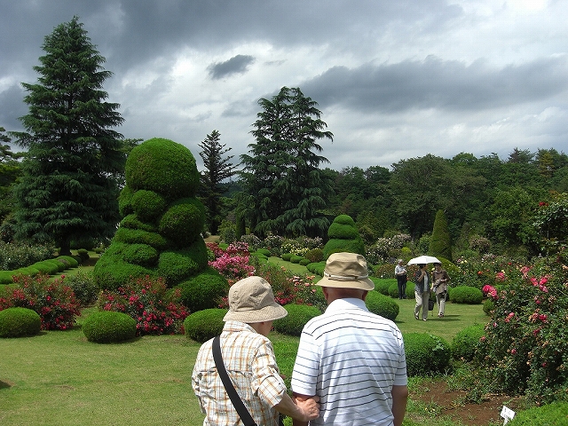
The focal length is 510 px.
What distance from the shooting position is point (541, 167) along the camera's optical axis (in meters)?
62.7

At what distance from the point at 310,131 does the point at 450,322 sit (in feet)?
108

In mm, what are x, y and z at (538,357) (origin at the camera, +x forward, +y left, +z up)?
(6434, -3231, -1833)

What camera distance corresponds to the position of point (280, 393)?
104 inches

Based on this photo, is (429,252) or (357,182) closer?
(429,252)

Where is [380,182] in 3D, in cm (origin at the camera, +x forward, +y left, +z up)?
(7662, -1457, 463)

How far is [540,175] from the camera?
59031mm

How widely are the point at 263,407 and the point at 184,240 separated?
10.4 m

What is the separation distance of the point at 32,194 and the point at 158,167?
20.3m

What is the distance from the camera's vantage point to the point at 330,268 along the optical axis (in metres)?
2.95

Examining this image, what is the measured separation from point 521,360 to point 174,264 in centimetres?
813

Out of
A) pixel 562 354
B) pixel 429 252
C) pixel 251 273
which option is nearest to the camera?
pixel 562 354

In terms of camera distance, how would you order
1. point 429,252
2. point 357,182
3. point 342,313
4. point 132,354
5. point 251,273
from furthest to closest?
point 357,182
point 429,252
point 251,273
point 132,354
point 342,313

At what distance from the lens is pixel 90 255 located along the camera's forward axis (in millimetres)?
32375

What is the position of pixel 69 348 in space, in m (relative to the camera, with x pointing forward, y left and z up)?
(10.01, 4.24, -2.68)

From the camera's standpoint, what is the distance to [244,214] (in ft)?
148

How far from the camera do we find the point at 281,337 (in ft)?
37.3

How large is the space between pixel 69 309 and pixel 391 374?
10742 mm

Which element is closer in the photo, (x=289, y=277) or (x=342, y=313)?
(x=342, y=313)

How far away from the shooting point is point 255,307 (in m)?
3.02

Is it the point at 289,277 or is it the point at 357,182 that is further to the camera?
the point at 357,182

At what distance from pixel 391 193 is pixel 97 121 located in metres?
38.9

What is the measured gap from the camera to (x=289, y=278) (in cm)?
1460
